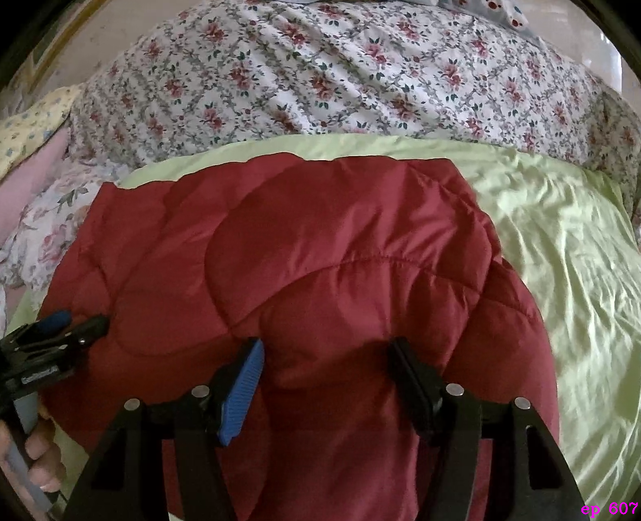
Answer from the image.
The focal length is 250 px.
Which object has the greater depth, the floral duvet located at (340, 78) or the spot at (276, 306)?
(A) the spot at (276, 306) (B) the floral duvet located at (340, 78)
B
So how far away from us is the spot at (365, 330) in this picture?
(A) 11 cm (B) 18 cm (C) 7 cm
A
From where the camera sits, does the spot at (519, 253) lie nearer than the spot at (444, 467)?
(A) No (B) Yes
A
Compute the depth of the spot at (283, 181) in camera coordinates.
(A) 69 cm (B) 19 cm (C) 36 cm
B
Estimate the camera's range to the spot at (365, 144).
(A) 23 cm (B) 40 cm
B
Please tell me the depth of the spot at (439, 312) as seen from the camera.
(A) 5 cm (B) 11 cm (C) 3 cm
B
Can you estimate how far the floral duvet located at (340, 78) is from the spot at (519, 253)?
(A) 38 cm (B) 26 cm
A
